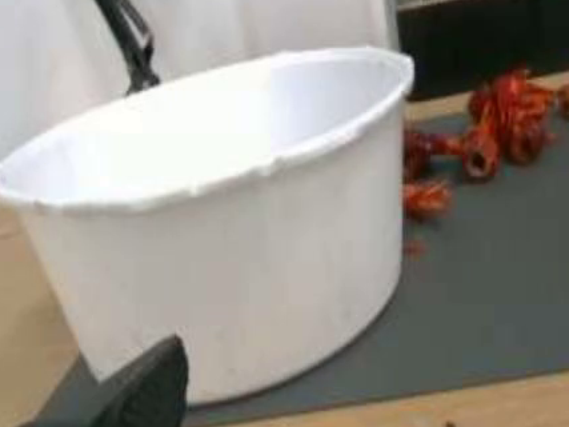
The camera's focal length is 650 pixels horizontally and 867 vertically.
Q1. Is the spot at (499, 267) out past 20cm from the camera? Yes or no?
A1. yes

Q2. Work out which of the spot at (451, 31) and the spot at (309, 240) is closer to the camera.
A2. the spot at (309, 240)

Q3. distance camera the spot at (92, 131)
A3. approximately 43.6cm

